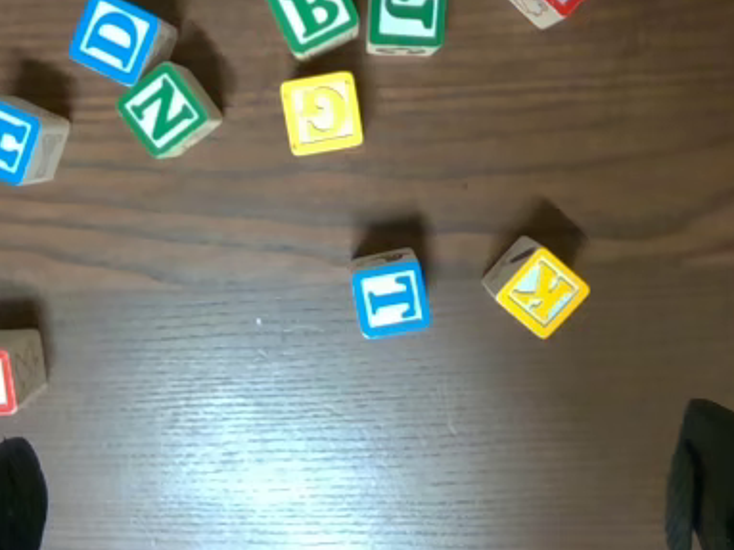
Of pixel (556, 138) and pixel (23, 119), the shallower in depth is pixel (23, 119).
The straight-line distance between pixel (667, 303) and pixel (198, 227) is 9 inches.
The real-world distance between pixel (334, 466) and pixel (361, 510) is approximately 1 inch.
